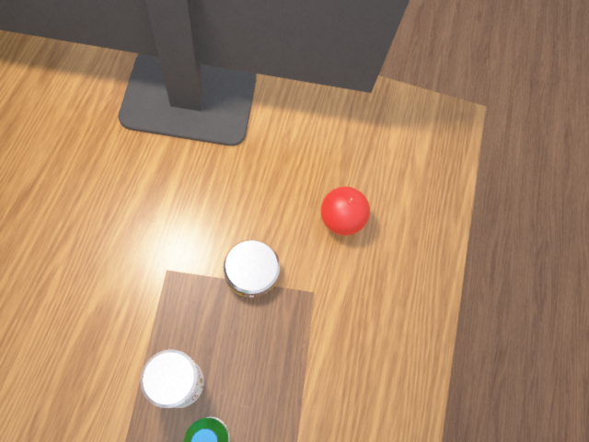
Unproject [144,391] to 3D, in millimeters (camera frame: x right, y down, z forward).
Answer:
(-174, 199, 557)

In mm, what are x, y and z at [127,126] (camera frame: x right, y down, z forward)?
(-283, -160, 809)

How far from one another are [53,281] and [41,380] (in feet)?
0.463

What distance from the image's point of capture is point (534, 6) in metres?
2.356

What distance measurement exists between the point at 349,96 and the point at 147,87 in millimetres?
364

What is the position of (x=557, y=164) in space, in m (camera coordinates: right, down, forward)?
(1.116, -0.240, 2.027)

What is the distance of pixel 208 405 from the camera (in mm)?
670

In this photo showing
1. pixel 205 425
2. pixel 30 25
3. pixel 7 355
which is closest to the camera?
pixel 205 425

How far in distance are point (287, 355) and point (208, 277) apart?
6.65 inches

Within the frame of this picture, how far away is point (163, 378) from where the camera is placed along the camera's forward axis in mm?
563

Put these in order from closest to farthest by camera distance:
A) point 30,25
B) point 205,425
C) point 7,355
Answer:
1. point 205,425
2. point 7,355
3. point 30,25

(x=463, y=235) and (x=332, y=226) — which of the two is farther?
(x=463, y=235)

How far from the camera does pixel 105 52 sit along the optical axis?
2.856 ft

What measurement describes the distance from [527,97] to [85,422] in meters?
2.168

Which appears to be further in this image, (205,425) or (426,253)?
(426,253)

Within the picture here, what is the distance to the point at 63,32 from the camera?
731 millimetres

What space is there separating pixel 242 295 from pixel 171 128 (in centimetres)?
31.5

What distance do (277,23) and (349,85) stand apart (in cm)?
16.0

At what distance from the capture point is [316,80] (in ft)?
2.496

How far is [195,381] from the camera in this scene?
0.568 m

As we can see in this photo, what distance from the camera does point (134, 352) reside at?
688 mm

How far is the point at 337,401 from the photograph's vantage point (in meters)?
0.692

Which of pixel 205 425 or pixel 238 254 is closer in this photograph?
pixel 205 425
